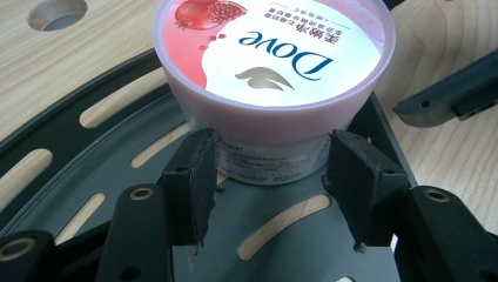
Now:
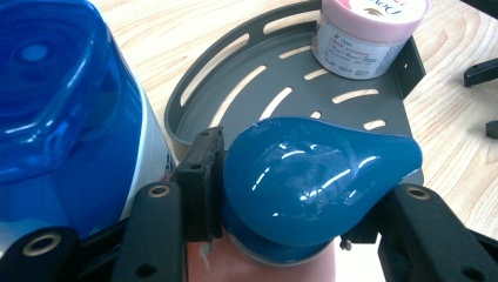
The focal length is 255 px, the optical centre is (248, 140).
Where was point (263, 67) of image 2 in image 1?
[100, 198]
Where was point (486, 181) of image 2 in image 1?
out of view
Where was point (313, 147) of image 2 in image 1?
out of view
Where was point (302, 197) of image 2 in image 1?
out of view
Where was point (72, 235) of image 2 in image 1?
on the gripper
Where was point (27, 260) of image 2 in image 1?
on the gripper
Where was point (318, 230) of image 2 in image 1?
out of view
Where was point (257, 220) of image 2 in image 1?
out of view
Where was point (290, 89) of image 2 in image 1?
hidden
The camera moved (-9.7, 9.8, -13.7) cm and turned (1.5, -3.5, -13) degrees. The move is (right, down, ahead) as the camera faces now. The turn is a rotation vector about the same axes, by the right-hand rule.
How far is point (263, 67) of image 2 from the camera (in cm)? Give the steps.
In image 1: (100, 198)
Lens distortion: small
Corrected for the turn = (100, 198) rotated by (-1.5, 3.5, 13) degrees = (110, 171)
Parallax in x = 110 − 263 = -153 px
Pixels from centre = 110 − 248 = -138 px
Depth = (focal length × move right − pixels from centre × move ahead) / parallax = (255 × (-9.7) − (-138) × (-13.7)) / (-153) = (-2473.5 − 1890.6) / (-153) = -4364.1 / (-153) = 28.5 cm
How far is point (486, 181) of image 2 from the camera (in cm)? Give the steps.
In image 1: out of view, so can't triangulate
Depth by eye ≈ 22.5 cm
